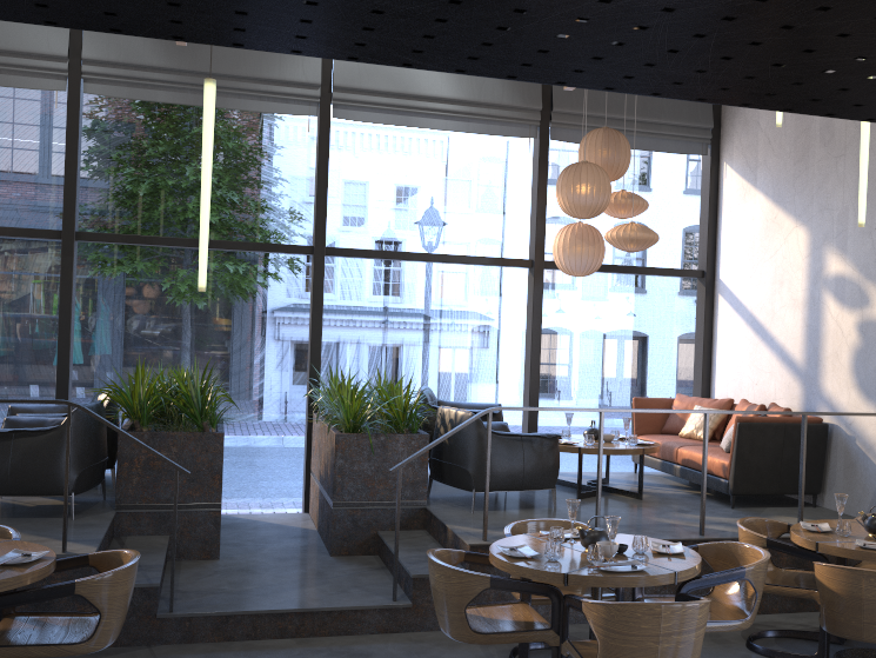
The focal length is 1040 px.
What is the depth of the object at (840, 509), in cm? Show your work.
Endpoints: (840, 492), (840, 534)
Physical span ≈ 25.1 cm
Span in pixels = 534 - 492 = 42 px
Distance from the camera = focal length * physical span / span in pixels = 1040 * 25.1 / 42 = 621.5 cm
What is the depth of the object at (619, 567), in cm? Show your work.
Endpoints: (592, 567), (646, 565)
Physical span ≈ 26.0 cm
Span in pixels = sqrt((646 - 592)^2 + (567 - 565)^2) = 54 px
Distance from the camera = focal length * physical span / span in pixels = 1040 * 26.0 / 54 = 500.7 cm
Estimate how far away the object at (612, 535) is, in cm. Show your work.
Endpoints: (611, 515), (611, 559)
Physical span ≈ 21.7 cm
Span in pixels = 559 - 515 = 44 px
Distance from the camera = focal length * physical span / span in pixels = 1040 * 21.7 / 44 = 512.9 cm
